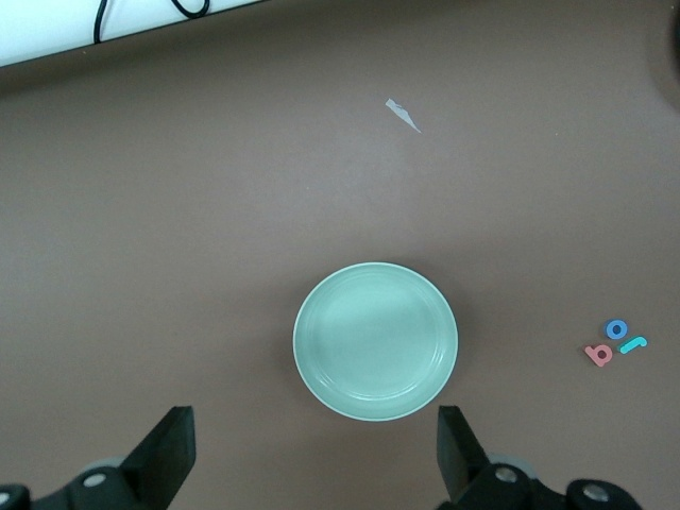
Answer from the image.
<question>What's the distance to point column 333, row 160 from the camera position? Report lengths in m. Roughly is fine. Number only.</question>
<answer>0.50</answer>
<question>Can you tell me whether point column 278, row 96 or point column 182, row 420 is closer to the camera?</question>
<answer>point column 182, row 420</answer>
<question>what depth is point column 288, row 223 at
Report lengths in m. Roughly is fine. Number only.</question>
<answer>0.51</answer>
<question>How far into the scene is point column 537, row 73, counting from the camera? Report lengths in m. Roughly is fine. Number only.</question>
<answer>0.48</answer>
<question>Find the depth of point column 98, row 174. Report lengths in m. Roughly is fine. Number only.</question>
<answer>0.51</answer>
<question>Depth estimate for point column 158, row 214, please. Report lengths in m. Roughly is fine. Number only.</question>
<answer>0.51</answer>
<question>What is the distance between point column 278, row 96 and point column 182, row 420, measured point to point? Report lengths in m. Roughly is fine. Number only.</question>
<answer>0.43</answer>
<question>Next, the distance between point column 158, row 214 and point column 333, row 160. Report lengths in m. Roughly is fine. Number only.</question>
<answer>0.23</answer>
